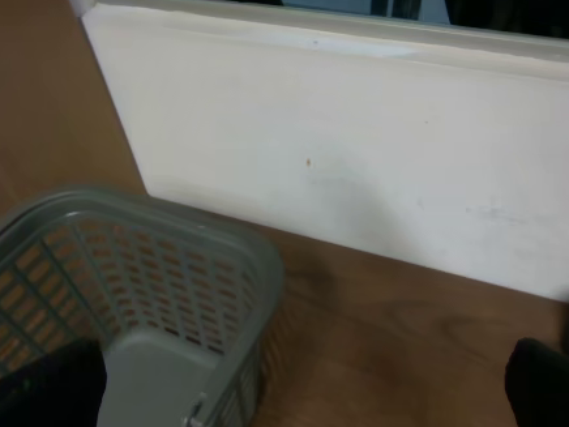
At what distance from the camera does point (159, 142) appear? 76.1 centimetres.
At what distance from the camera does point (470, 157) appear? 54.3 centimetres.
At what distance from the camera does point (290, 98) appear? 59.0 centimetres.
At what distance from the camera does point (174, 107) appear? 68.8 centimetres.
